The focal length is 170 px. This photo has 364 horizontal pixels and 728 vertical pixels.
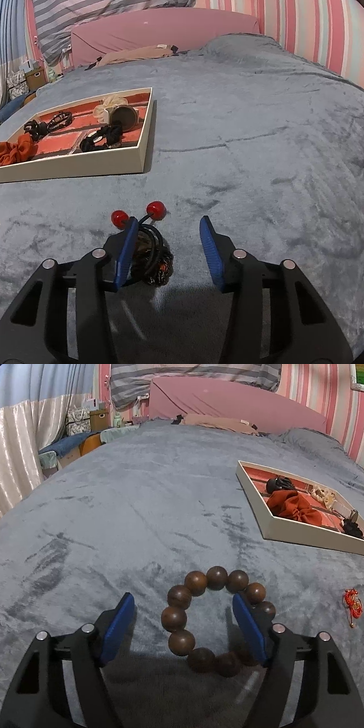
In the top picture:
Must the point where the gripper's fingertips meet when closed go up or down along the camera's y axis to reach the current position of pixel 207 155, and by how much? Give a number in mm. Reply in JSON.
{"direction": "up", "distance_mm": 66}

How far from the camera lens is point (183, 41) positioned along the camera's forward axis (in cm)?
125.7

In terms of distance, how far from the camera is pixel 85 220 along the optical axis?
144 mm

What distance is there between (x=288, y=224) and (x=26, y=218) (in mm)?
276

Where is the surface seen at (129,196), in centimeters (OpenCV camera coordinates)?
(-5.2, 1.5, 16.7)

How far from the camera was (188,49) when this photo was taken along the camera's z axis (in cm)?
131.1

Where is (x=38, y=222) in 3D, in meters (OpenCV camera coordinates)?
(-0.153, 0.045, 0.134)

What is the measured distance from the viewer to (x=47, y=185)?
173 millimetres

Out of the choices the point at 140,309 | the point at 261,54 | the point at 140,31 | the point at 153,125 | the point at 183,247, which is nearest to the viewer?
the point at 140,309

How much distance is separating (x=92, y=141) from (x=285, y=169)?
0.27m

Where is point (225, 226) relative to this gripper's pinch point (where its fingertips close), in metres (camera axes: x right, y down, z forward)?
(0.048, 0.004, 0.013)

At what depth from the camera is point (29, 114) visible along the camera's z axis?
42.6 centimetres

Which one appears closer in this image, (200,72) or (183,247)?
(183,247)

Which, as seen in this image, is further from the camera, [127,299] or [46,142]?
[46,142]

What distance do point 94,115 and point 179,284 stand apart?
0.31m

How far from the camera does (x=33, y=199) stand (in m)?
0.16

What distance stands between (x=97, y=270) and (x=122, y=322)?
0.215 feet

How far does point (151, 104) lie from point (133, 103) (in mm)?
85

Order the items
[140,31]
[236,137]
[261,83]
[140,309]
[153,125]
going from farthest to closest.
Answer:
1. [140,31]
2. [261,83]
3. [153,125]
4. [236,137]
5. [140,309]

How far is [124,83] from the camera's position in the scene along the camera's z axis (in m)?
0.50

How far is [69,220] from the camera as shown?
14.1 centimetres

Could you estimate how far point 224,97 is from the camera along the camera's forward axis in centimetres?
36.7

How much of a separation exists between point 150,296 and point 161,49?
5.636 ft

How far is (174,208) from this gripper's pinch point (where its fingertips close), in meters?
0.03

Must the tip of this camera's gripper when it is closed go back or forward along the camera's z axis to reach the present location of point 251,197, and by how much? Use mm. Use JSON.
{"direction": "forward", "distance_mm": 32}

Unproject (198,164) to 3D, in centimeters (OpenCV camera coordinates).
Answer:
(1.9, -2.0, 19.9)
